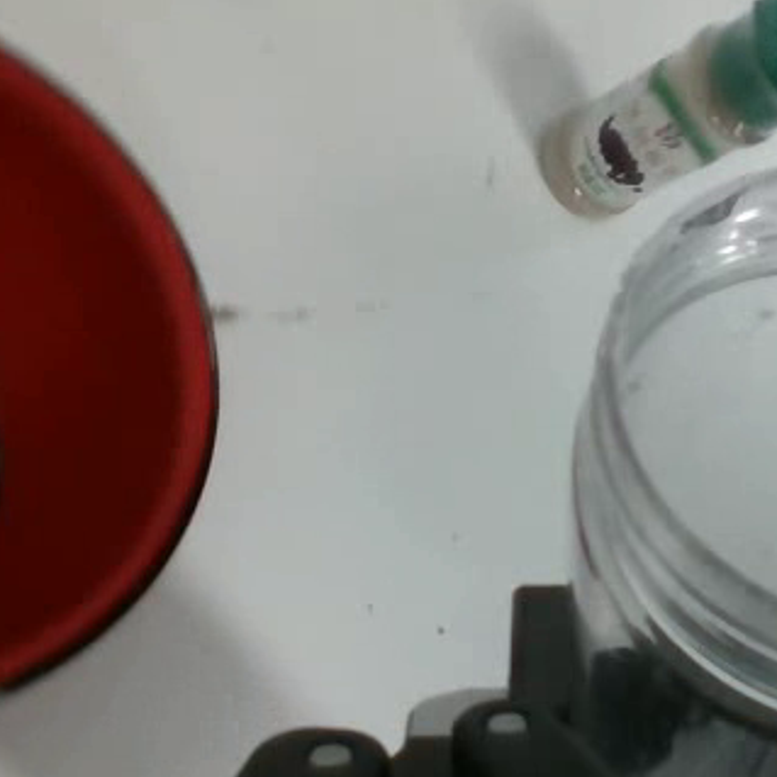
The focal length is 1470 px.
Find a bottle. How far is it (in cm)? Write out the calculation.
Location: (758, 71)
Edge pixels: (669, 56), (718, 154)
Apparent span = √((718 − 669)² + (154 − 56)²) = 110 px
Physical span ≈ 3.2 cm
Distance from the camera = focal length × physical span / apparent span = 1470 × 3.2 / 110 = 42.8 cm
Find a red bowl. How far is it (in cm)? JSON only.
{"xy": [49, 242], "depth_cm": 34.5}
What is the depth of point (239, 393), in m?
0.404
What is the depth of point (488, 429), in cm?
45.2
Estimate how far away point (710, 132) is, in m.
0.437
